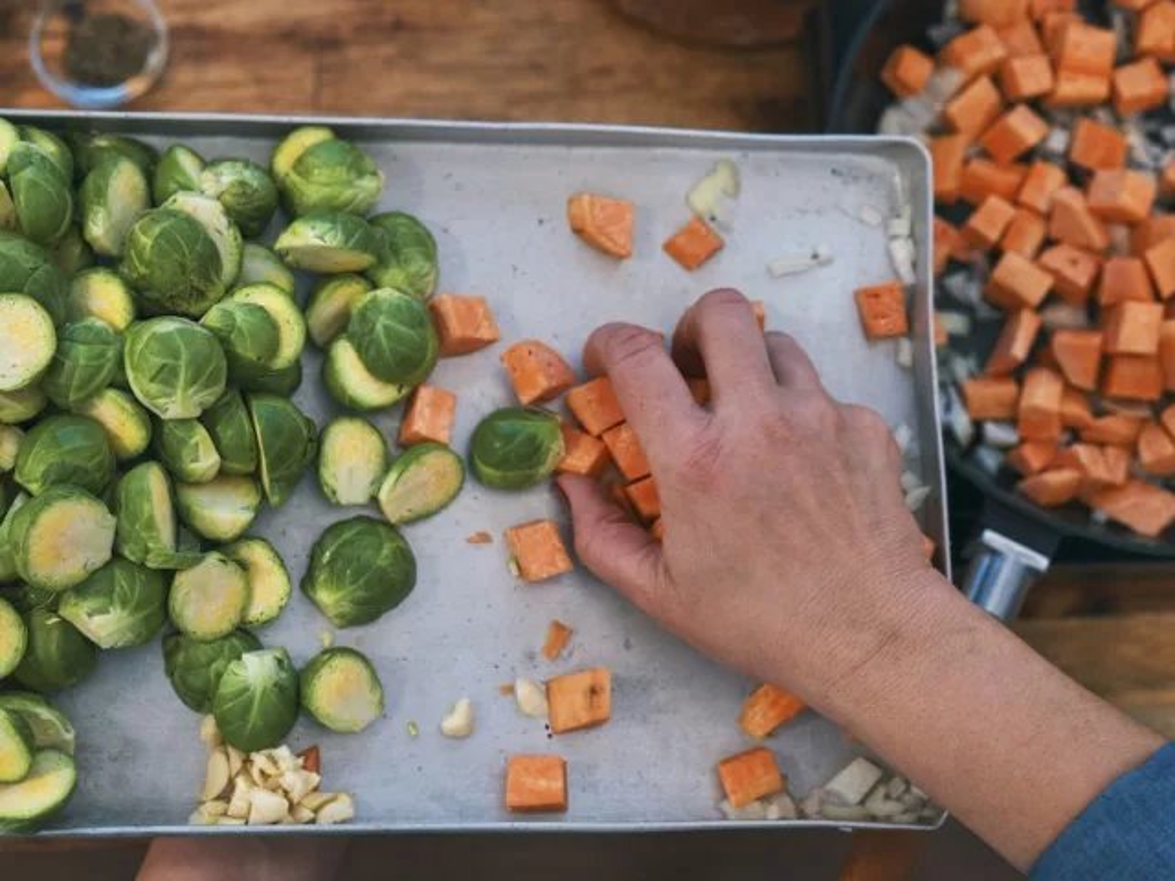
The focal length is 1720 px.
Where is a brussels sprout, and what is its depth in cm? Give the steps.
Position in the image: (358, 571)
Opposite edges: (314, 602), (406, 542)
Apparent size = sqrt((406 - 314)^2 + (602 - 542)^2) = 110 px
True size ≈ 3.4 cm
Distance from the camera = focal length * true size / apparent size = 1720 * 3.4 / 110 = 53.2 cm
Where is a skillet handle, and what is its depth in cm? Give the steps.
Position in the image: (1003, 575)
Opposite edges: (990, 613), (1012, 540)
Apparent size = sqrt((1012 - 990)^2 + (613 - 540)^2) = 76 px
True size ≈ 2.5 cm
Distance from the camera = focal length * true size / apparent size = 1720 * 2.5 / 76 = 56.6 cm
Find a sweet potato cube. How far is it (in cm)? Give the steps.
Position in the image: (537, 371)
Opposite edges: (505, 351), (566, 390)
Apparent size = sqrt((566 - 505)^2 + (390 - 351)^2) = 72 px
True size ≈ 2.3 cm
Distance from the camera = focal length * true size / apparent size = 1720 * 2.3 / 72 = 54.9 cm
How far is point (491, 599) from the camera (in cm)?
54.8
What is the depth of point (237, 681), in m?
0.51
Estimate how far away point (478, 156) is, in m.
0.58
